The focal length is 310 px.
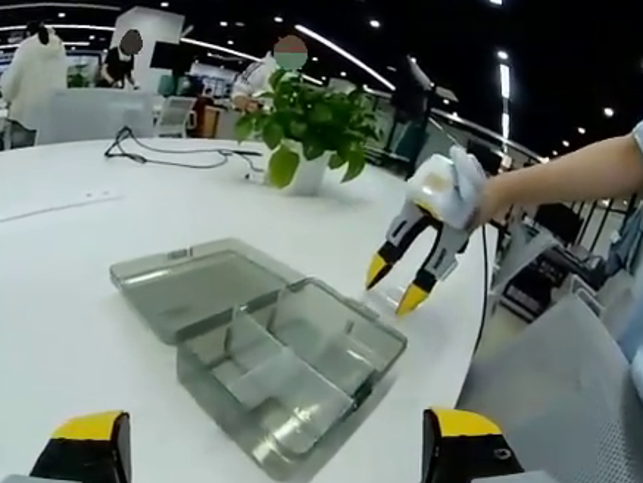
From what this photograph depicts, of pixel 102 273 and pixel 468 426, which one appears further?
pixel 102 273

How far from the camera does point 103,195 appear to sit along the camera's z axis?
17.42 inches

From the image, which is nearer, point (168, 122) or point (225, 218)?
point (225, 218)

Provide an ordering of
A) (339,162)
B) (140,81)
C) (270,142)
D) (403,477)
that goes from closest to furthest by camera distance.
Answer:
1. (403,477)
2. (270,142)
3. (339,162)
4. (140,81)

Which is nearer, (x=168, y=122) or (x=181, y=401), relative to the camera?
(x=181, y=401)

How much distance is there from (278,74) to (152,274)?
621 mm

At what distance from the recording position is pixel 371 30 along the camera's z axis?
4.044 m

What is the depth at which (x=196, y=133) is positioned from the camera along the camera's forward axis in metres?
3.994

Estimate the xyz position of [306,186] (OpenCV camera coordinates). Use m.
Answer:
(-0.034, -0.135, 0.752)

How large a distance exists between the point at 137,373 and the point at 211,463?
3.49 inches

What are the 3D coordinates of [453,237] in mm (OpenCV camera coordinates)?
(151, -7, 332)

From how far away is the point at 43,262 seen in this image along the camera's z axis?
240 mm

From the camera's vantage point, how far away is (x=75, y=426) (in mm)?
66

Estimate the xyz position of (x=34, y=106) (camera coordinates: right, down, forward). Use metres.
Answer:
(-1.732, -0.955, 1.186)

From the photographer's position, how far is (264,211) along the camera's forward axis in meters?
0.579

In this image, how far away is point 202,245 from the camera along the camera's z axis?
0.329 metres

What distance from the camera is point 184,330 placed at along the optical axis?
190 millimetres

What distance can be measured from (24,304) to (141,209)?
27.1 centimetres

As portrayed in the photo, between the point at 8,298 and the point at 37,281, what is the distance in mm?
40

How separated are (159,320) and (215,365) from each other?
5.7 centimetres

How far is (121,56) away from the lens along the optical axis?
8.333 feet

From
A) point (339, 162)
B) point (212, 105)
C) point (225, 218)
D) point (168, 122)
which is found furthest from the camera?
point (212, 105)

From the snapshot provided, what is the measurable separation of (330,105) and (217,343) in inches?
23.21
